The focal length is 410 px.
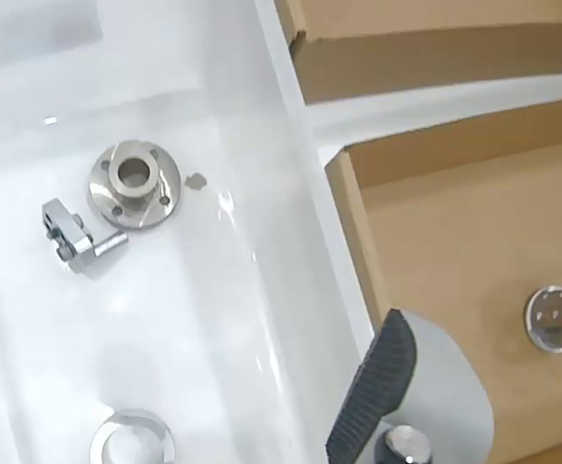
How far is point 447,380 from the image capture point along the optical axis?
0.286 feet

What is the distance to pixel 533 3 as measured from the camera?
14.23 inches

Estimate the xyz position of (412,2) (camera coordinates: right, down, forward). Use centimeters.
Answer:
(9.2, -16.2, 33.3)

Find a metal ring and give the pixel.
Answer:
(131,453)

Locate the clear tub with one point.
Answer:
(289, 102)

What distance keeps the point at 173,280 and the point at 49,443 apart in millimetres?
122

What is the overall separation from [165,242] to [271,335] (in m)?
0.088

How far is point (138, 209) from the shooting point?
24.7cm

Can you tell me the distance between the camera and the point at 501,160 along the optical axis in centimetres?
32.6

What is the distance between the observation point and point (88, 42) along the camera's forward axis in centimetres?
21.3

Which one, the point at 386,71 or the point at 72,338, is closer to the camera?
the point at 72,338

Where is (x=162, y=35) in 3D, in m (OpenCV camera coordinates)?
(-0.064, -0.105, 0.225)

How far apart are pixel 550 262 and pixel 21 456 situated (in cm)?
36.9

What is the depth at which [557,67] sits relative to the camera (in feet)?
1.150

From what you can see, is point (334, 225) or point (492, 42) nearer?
point (334, 225)

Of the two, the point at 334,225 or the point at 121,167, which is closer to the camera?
the point at 334,225

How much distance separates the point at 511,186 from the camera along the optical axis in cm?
32.3

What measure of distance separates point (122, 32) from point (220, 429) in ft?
0.752

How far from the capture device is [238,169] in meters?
0.267
